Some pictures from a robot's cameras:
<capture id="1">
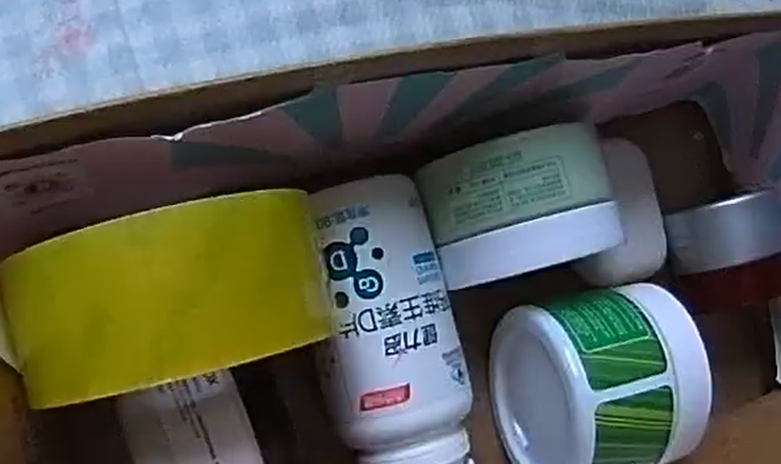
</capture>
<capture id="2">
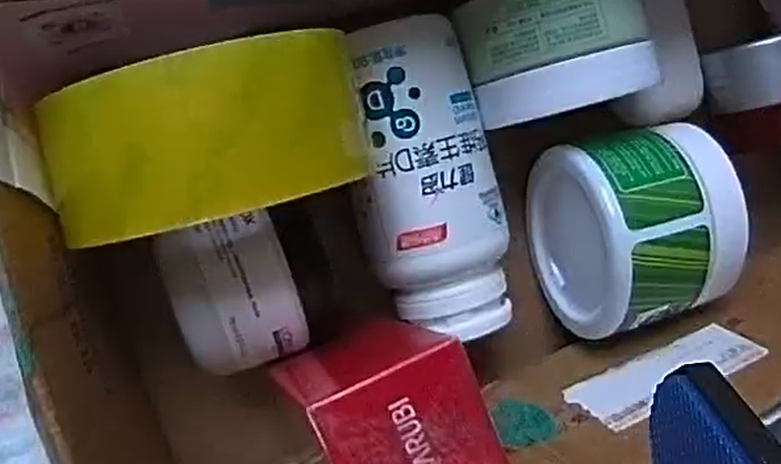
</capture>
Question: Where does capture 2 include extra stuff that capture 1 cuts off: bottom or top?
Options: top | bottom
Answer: bottom

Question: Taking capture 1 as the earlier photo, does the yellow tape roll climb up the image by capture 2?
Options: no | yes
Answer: yes

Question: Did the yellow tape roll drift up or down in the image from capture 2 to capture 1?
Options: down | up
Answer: down

